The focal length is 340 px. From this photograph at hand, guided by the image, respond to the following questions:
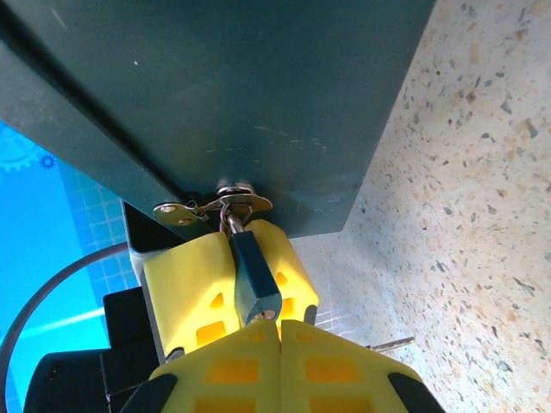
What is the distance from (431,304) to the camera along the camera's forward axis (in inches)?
5.84

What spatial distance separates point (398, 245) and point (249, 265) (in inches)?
3.82

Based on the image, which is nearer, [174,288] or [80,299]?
[174,288]

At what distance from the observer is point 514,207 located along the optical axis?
3.55 inches

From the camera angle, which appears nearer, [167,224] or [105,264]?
[167,224]

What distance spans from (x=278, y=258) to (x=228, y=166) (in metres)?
0.036

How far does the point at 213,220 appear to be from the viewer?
11.8 centimetres

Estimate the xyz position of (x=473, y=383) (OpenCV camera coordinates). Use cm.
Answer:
(7.8, 7.0, 13.2)

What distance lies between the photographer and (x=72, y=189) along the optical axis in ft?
2.301

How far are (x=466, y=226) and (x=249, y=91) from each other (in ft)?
0.286

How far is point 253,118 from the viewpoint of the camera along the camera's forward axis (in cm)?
7.3

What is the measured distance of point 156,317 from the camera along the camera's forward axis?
0.354ft

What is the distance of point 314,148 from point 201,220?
0.048 m

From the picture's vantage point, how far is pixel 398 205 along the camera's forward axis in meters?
0.156

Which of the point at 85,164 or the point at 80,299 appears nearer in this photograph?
the point at 85,164

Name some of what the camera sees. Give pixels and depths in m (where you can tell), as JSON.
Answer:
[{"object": "padlock", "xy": [251, 269], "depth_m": 0.097}, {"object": "ring", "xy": [243, 203]}, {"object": "thin grey-brass key", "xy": [392, 345], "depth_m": 0.203}]

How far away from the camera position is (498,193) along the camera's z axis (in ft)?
0.309

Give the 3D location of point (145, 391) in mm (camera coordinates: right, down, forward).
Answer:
(-23, 32, 59)
